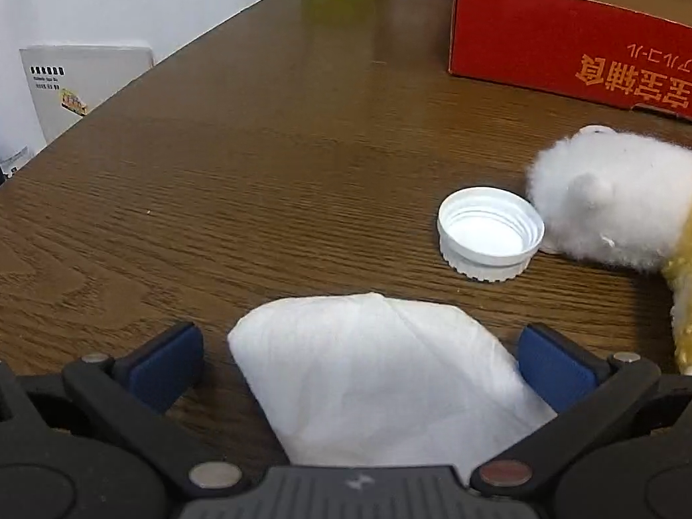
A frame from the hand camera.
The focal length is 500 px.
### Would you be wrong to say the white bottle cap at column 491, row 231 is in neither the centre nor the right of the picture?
yes

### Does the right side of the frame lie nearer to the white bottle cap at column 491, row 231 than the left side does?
yes

